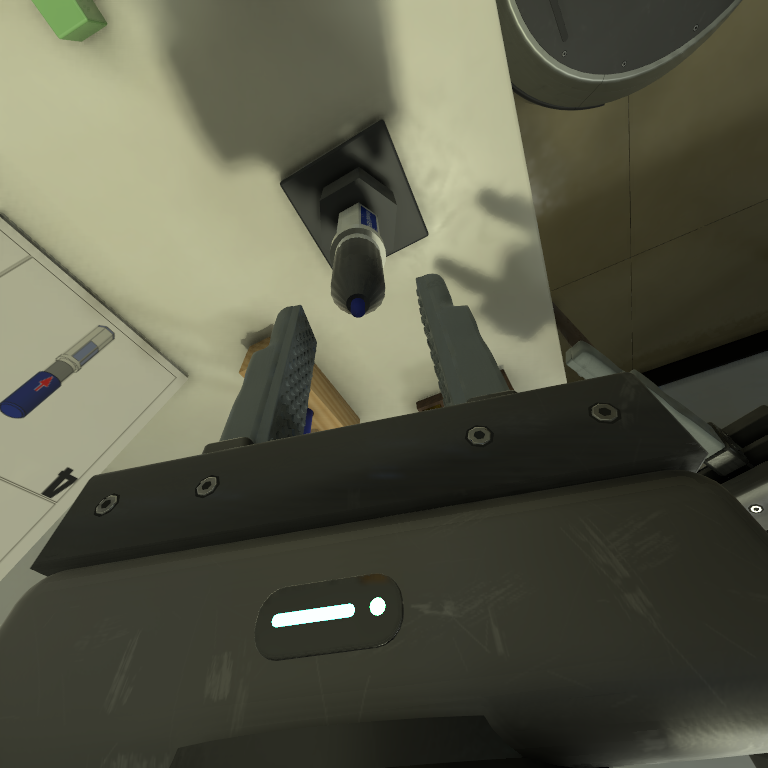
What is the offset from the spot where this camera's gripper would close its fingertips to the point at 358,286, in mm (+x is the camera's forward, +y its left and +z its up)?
(-2, 2, 10)

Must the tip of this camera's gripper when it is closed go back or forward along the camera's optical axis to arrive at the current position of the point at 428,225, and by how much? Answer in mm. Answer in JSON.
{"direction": "forward", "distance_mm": 123}

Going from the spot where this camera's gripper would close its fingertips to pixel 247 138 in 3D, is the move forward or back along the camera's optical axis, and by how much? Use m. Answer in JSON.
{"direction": "forward", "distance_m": 0.081}

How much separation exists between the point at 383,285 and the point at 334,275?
0.86 inches

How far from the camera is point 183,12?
192mm

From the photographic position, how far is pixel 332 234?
0.756 ft

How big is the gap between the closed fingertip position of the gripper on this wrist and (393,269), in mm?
159

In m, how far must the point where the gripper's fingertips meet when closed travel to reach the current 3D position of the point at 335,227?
0.108

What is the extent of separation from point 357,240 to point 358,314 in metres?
0.052

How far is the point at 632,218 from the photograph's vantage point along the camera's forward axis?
1041 millimetres

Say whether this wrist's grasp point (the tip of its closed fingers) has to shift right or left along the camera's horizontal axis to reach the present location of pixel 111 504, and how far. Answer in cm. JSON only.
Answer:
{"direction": "left", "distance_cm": 4.3}

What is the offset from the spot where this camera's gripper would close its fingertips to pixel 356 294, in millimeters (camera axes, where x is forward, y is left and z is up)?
(-3, 3, 6)

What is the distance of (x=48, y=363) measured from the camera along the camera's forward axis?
0.881 feet

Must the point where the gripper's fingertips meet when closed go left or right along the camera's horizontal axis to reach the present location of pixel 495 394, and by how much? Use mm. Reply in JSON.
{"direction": "right", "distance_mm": 35}

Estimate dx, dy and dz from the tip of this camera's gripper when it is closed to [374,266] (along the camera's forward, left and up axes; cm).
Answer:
(0.7, -0.5, 2.1)

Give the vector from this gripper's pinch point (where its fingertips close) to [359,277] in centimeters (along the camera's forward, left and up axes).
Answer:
(-0.1, 0.2, 1.4)

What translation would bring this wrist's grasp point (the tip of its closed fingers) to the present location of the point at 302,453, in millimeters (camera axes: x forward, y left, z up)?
(-83, 7, -44)

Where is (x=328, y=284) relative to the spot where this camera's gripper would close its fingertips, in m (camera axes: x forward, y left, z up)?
(0.150, 0.039, 0.054)

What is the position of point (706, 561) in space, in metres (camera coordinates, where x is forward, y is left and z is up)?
(0.040, -0.037, -0.020)

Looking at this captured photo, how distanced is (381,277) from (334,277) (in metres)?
0.021
